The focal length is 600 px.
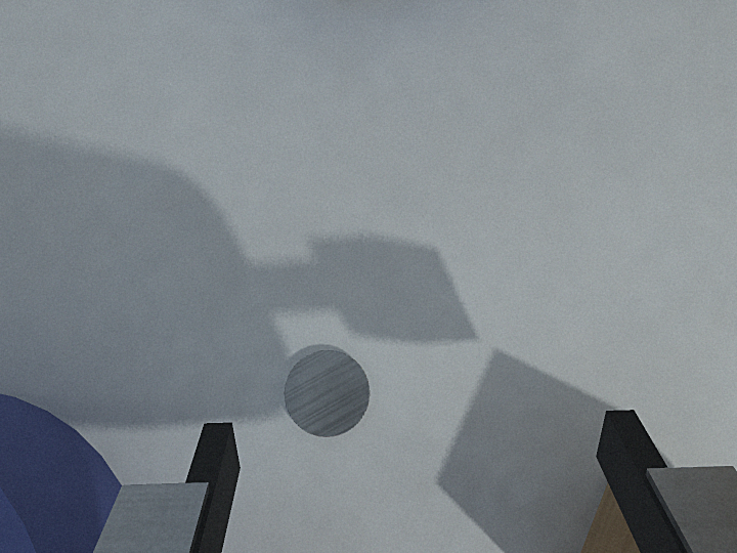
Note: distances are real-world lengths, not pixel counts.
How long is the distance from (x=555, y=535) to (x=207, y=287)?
115mm

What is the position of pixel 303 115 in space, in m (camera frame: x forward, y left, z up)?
(0.178, 0.019, 0.048)

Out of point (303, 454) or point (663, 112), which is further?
point (663, 112)

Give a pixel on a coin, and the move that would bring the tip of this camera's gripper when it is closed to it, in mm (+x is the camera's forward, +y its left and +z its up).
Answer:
(327,393), offset (29, 22, 3)

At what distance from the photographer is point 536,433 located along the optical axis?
0.534 ft

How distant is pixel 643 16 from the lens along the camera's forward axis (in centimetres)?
18.8

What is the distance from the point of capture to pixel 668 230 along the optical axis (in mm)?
175

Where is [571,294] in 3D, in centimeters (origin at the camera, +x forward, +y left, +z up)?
(17.1, -5.8, -0.5)

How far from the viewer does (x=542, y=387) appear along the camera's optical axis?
16.5 centimetres

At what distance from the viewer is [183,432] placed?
0.16 metres

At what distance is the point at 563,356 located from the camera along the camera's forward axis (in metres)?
0.17

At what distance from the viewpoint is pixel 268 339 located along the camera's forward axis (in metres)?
0.17

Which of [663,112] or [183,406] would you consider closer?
[183,406]

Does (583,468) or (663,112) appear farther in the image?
(663,112)

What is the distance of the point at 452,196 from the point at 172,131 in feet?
0.28

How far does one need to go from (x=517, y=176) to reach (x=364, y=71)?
0.06 meters

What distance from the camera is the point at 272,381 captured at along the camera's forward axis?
6.42 inches
